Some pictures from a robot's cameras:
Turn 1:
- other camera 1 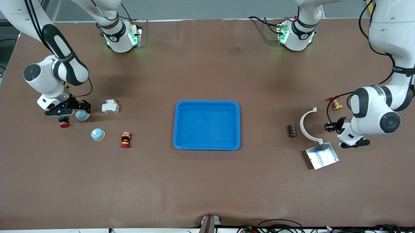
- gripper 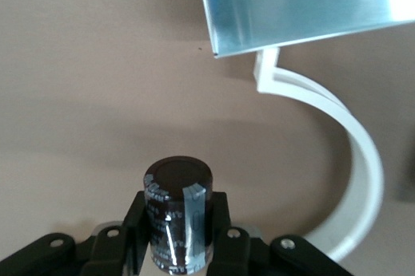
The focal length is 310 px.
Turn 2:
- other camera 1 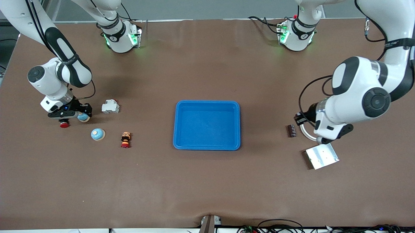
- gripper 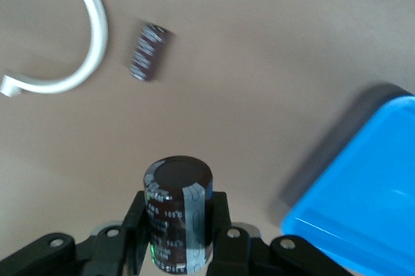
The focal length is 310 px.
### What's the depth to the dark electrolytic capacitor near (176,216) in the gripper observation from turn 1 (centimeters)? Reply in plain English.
12.3 centimetres.

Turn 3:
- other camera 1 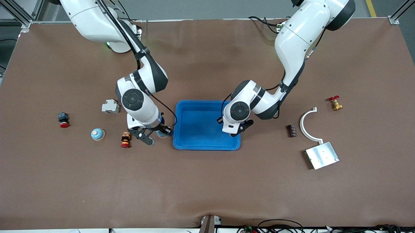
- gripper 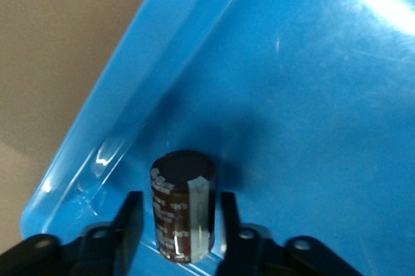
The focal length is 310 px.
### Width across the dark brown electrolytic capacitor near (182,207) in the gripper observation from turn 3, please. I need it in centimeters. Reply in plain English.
Around 2.6 centimetres across.

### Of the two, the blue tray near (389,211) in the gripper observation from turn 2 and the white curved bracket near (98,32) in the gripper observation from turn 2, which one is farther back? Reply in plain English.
The blue tray is further away.

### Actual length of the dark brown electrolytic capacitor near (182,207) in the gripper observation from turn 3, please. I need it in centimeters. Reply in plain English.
Around 4.9 centimetres long.

